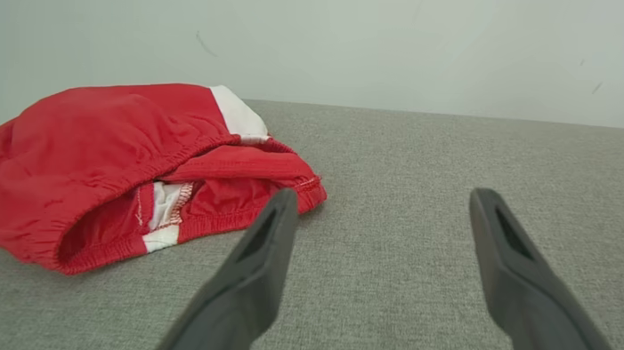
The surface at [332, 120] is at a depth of 41.4 centimeters.
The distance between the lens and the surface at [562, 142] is 36.7 centimeters.
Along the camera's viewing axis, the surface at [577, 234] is 25.1 centimeters out.
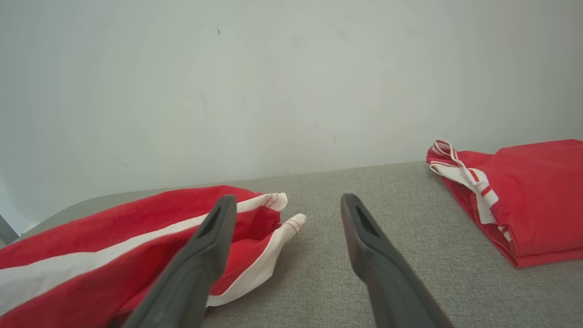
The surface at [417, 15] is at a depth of 41.2 centimeters.
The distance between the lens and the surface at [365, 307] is 17.8 centimeters.
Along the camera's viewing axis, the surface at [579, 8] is 35.6 centimeters out.
